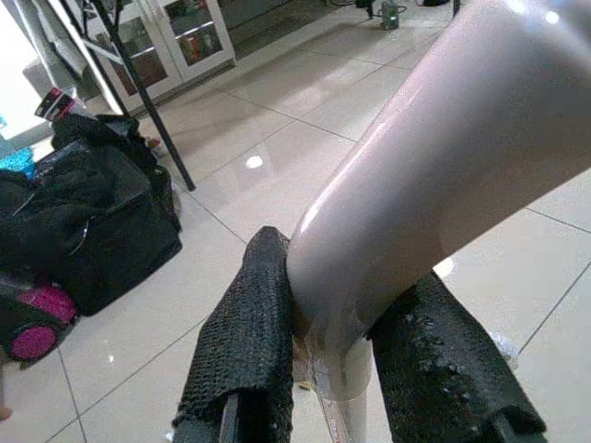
Query: Find the real distance, not the image one, between pixel (367, 324) and pixel (93, 269). I need it in mm. Roughly is fine. Leave out the unit.
Result: 1014
Query: Find the real distance, not the image one, between pixel (158, 278) and pixel (413, 289). I need it in mm. Roughly is fine. Leave out the unit.
Result: 1056
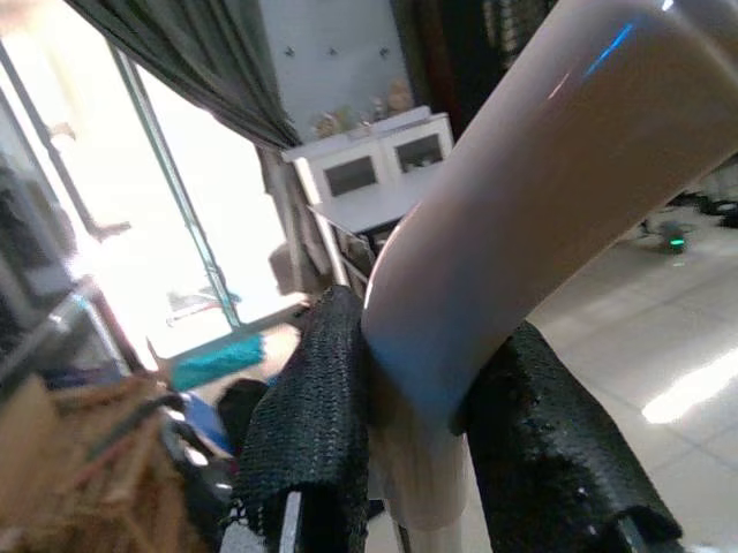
Query: Find the real distance, not the image one, between pixel (535, 292) and pixel (355, 349). I need it in mm. Roughly is fine. Leave out the unit.
Result: 27
Query: Find the real distance, not the image one, between pixel (67, 531) and pixel (418, 422). I need it in mm. Roughly is fine. Leave out the unit.
Result: 1083
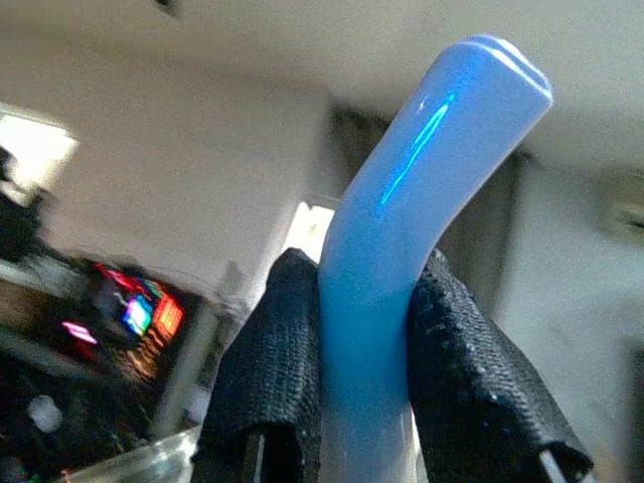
Query: Find the real distance, not the image one, between pixel (338, 461) and pixel (363, 414). I need it in mm. Roughly is fine. Leave out the unit.
Result: 14
Query: Find the real distance, not the image one, between pixel (351, 463) and pixel (438, 191). I need it in mm. Roughly is fine. Leave out the unit.
Result: 57
